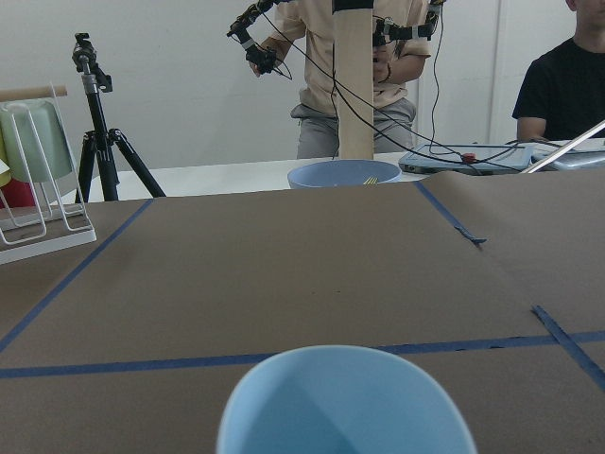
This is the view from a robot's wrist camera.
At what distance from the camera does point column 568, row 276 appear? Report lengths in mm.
372mm.

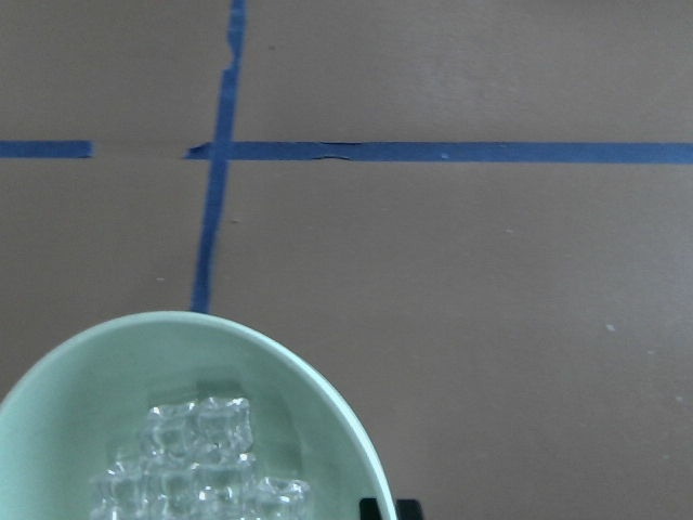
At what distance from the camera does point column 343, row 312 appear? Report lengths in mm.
240mm.

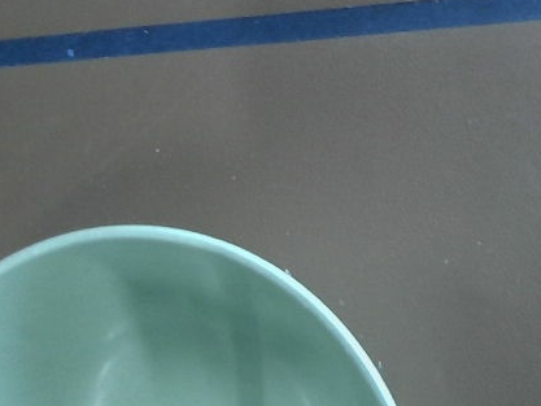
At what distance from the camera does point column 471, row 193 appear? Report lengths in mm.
181mm.

